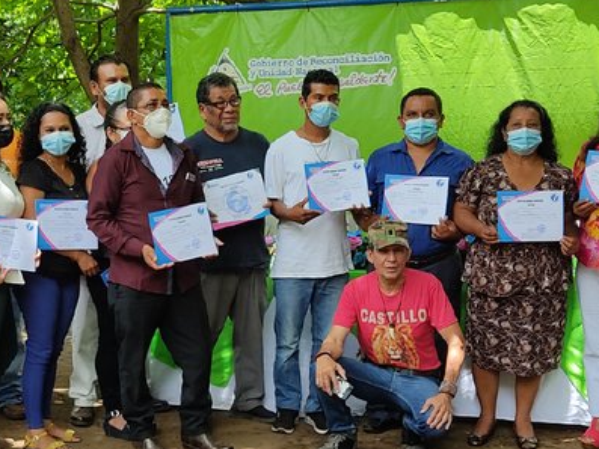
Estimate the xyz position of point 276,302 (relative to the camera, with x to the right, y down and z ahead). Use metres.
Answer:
(-0.13, 0.44, 5.83)

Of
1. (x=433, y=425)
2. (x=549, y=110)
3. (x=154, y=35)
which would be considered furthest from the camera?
(x=154, y=35)

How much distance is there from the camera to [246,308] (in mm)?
6008

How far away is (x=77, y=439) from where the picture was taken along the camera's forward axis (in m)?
5.65

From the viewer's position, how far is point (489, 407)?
225 inches

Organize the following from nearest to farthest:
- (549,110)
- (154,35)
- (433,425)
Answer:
(433,425) → (549,110) → (154,35)

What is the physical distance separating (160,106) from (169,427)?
1973 millimetres

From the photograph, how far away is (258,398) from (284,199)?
1280 millimetres

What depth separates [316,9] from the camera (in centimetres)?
685

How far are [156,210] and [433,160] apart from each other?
5.12 feet

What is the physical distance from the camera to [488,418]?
571 centimetres

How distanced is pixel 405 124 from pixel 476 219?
2.14ft

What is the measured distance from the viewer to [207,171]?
5790 mm

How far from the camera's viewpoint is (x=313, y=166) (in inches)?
218

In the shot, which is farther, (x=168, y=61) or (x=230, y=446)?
(x=168, y=61)

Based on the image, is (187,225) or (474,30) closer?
(187,225)

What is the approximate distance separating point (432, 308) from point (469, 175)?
30.3 inches

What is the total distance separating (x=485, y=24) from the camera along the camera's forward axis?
6.59 meters

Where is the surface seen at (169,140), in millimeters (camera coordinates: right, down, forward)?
(-682, -439, 5372)

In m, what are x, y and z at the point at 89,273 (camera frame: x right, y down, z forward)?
(-1.13, 0.26, 5.46)

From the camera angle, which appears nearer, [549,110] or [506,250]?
[506,250]

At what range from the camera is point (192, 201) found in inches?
213

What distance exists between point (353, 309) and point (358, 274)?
2.50 feet
